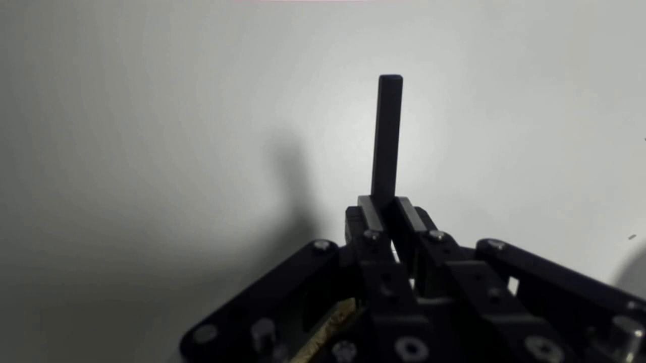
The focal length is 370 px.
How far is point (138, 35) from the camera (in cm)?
22.2
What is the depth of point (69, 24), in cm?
21.5
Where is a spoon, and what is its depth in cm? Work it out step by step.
Position in the image: (387, 133)
Edges: (382, 208), (391, 74)
Apparent span = √((391 - 382)² + (208 - 74)²) = 134 px
Real span ≈ 5.9 cm
Depth = focal length · real span / apparent span = 370 · 5.9 / 134 = 16.3 cm
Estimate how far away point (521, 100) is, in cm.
27.7
